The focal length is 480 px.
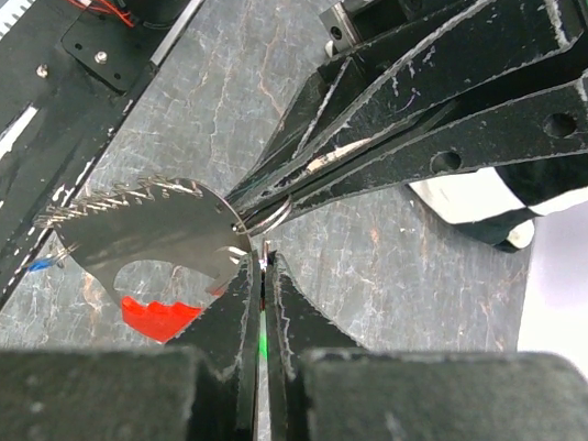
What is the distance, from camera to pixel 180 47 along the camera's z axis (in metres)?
0.479

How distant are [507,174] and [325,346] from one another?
55.5cm

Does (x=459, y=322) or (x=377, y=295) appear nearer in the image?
(x=377, y=295)

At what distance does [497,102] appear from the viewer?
0.136m

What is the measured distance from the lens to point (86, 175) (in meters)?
0.401

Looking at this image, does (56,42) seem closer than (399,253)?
Yes

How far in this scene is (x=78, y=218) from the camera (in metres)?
0.207

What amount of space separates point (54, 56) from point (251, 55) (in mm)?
217

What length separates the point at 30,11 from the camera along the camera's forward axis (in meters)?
0.387

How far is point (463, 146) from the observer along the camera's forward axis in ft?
0.480

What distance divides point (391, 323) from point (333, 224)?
15.3cm

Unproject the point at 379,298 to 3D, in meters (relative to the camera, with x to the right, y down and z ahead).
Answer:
(0.107, 0.098, 0.609)

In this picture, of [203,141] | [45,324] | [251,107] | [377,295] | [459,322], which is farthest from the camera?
[459,322]

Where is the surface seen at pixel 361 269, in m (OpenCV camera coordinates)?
(0.082, 0.061, 0.596)

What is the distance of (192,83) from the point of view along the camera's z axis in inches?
18.98

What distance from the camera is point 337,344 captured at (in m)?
0.079

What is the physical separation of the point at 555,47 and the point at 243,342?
0.105 m

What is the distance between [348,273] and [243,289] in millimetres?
482

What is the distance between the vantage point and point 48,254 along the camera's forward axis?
37.4 centimetres

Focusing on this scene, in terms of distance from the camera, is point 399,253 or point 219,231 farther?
point 399,253

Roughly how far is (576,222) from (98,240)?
35.07 inches

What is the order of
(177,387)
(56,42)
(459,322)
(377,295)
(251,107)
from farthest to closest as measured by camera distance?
1. (459,322)
2. (377,295)
3. (251,107)
4. (56,42)
5. (177,387)

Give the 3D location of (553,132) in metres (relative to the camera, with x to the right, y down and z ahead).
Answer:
(0.071, -0.024, 0.134)
